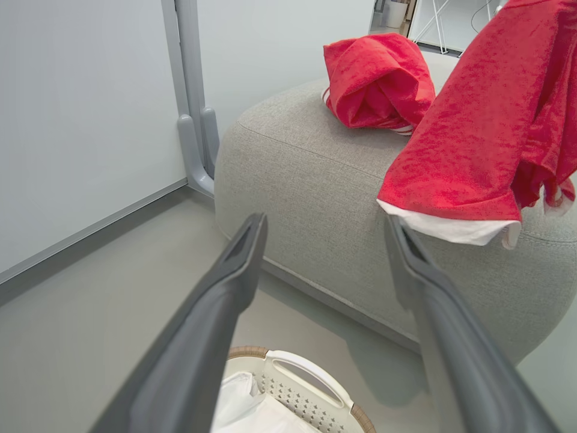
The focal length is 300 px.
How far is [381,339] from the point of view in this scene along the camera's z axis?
19.71 inches

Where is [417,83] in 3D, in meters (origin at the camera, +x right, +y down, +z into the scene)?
(0.146, -0.152, 0.317)

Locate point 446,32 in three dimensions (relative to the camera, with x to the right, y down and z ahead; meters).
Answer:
(1.613, -1.881, 2.778)

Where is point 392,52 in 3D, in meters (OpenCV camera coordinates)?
(0.122, -0.194, 0.330)

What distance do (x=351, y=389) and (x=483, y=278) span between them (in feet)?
0.85

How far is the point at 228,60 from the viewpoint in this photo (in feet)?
2.21

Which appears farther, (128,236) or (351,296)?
(128,236)

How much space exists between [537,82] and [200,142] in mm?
649

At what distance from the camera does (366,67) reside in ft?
1.07

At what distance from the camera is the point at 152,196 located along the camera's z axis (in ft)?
2.20

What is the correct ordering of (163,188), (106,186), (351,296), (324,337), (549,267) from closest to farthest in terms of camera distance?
1. (549,267)
2. (351,296)
3. (324,337)
4. (106,186)
5. (163,188)

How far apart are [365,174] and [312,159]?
74 millimetres

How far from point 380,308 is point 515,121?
0.29m

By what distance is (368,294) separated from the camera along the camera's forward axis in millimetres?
405

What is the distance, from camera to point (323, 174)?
37.9 cm

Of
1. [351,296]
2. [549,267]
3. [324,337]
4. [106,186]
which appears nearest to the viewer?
[549,267]

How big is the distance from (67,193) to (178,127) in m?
0.24

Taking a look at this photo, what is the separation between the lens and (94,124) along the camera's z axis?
508 mm

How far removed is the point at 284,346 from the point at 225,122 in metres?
0.54

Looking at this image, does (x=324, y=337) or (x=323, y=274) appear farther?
(x=324, y=337)

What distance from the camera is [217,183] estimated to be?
1.611 ft

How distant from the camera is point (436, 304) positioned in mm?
73

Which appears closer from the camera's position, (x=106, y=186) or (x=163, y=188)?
(x=106, y=186)
